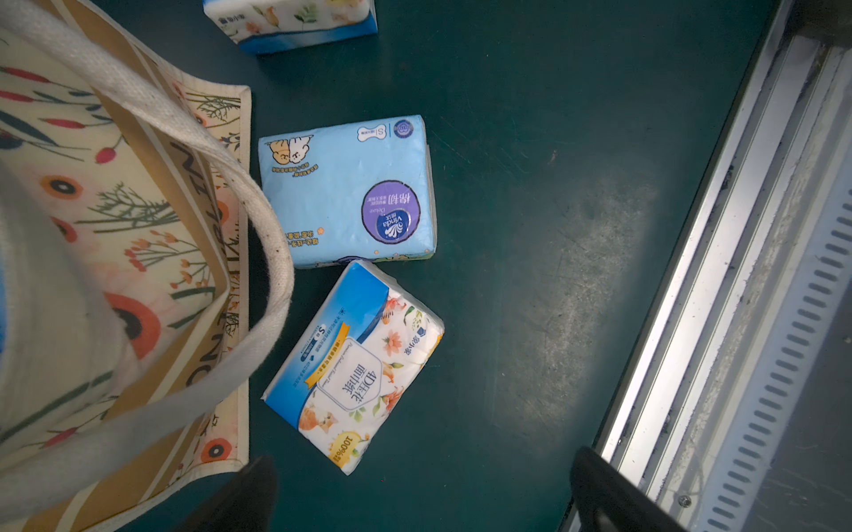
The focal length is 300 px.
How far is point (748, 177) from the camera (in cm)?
26.1
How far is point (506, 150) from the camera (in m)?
0.279
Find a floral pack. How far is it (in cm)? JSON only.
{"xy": [368, 342], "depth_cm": 21.5}
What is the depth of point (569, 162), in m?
0.274
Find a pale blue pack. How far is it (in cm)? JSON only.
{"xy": [347, 178], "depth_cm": 23.3}
